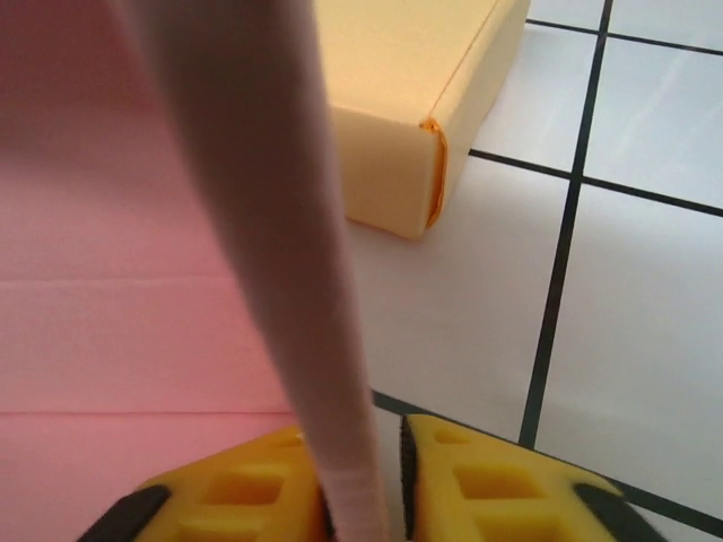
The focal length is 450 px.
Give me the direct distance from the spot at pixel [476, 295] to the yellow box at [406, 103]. 5.9 cm.
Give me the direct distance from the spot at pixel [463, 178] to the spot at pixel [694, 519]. 11.5 cm.
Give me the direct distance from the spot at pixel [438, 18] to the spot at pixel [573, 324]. 10.2 cm.
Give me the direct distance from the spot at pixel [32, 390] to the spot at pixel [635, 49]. 26.5 cm.
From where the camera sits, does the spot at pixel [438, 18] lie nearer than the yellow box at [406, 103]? No.
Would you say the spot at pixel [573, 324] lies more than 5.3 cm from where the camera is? Yes.
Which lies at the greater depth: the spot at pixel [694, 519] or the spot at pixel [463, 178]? The spot at pixel [463, 178].
